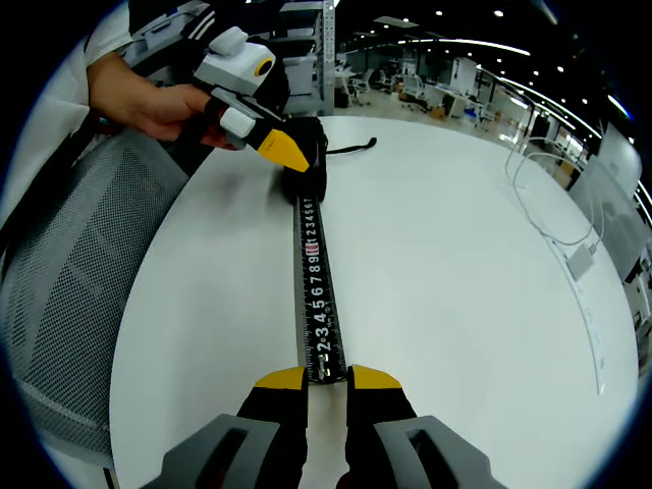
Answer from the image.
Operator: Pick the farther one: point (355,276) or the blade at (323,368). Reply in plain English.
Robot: As for point (355,276) and the blade at (323,368), the farther away is point (355,276).
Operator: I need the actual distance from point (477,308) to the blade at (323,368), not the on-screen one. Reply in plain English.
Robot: The estimated distance from the blade at (323,368) to point (477,308) is 5.6 in.
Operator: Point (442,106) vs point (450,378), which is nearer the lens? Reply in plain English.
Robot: Between point (442,106) and point (450,378), the one closer to the camera is point (450,378).
